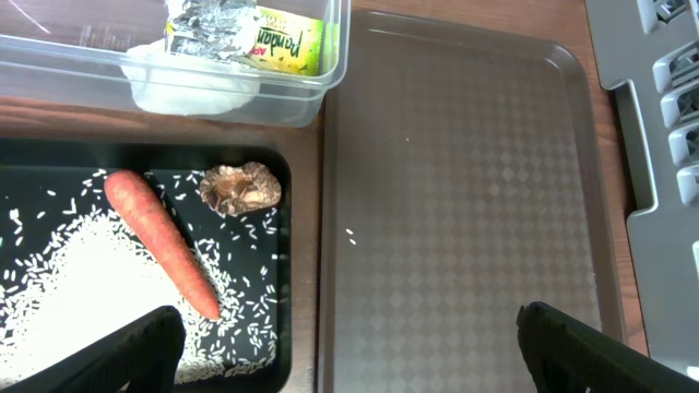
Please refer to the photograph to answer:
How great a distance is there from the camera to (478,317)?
32.8 cm

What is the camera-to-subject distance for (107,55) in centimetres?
21.3

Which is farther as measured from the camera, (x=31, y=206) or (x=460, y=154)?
(x=460, y=154)

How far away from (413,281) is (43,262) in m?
0.294

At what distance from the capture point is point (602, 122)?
1.352 feet

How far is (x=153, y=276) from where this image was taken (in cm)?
27.6

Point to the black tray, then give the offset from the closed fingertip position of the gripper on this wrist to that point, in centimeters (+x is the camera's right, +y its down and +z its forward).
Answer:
(282, 251), offset (-5.8, 1.3, 20.7)

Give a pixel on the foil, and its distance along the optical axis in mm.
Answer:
(213,26), 273 mm

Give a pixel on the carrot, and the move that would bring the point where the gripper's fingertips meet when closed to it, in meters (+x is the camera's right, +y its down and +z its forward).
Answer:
[162,253], offset (-0.142, 0.009, 0.171)

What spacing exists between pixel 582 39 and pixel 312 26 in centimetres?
34.5

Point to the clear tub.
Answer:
(66, 66)

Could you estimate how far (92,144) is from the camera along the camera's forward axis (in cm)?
27.3

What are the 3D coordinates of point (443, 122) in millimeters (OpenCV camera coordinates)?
(94, -76, 365)

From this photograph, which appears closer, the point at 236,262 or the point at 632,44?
the point at 236,262

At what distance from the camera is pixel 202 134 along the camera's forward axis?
1.024 ft

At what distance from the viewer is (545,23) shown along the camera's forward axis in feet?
1.407

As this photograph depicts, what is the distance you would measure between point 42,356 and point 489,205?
38.8 centimetres

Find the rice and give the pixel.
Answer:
[75,285]

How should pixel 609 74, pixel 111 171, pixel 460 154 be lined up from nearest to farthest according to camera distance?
pixel 111 171 → pixel 460 154 → pixel 609 74

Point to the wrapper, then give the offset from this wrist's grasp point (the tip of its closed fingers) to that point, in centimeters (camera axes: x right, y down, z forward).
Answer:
(286, 44), offset (-5.7, -16.9, 21.7)

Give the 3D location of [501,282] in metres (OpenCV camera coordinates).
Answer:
(0.144, 0.082, 0.340)

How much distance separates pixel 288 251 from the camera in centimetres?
30.0

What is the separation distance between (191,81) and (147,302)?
17.1 cm
